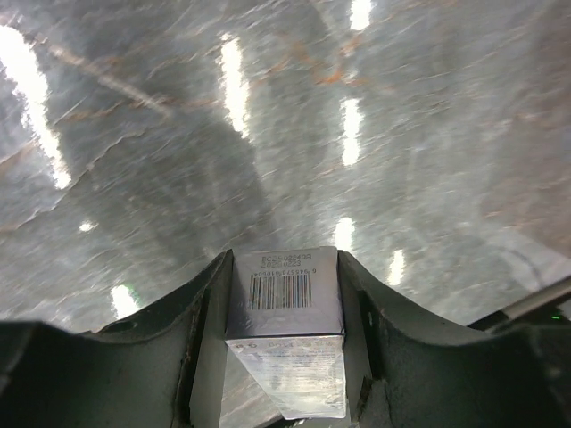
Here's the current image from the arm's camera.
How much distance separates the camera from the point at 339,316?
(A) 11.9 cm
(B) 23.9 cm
(A)
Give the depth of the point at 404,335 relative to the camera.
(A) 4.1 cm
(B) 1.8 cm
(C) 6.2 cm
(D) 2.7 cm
(C)
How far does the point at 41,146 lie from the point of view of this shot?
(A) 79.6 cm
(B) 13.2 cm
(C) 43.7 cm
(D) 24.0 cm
(B)
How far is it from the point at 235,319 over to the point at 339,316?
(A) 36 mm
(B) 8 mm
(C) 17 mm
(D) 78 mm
(A)
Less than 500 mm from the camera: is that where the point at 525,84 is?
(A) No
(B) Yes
(B)
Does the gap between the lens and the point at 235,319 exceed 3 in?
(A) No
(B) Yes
(B)
